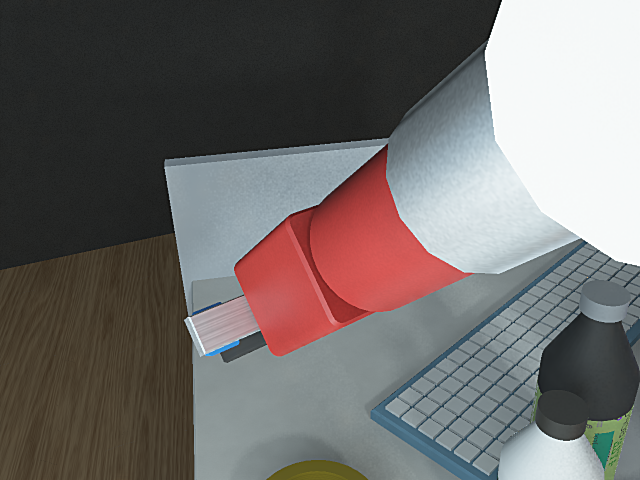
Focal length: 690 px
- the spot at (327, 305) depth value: 205 millimeters
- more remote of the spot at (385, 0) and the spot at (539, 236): The spot at (385, 0)
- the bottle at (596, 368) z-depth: 454 millimeters
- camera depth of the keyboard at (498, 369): 669 millimeters
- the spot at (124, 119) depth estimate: 2458 millimeters
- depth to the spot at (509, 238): 146 millimeters
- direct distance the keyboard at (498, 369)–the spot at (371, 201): 538 millimeters
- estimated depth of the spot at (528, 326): 724 millimeters
